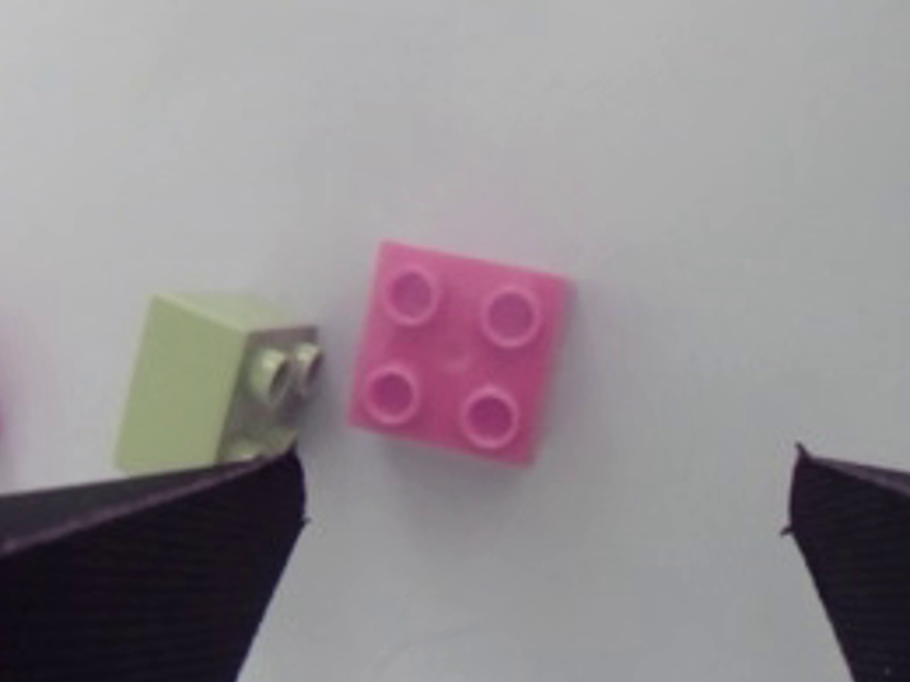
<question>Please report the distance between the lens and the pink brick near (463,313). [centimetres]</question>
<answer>Looks like 12.5 centimetres.</answer>
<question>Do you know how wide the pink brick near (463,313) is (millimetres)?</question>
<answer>Just about 30 millimetres.</answer>
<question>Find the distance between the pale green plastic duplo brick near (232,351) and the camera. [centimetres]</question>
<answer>Around 11.5 centimetres.</answer>
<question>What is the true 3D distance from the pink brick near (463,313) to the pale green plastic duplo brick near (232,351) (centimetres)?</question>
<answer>I'd say 3.7 centimetres.</answer>
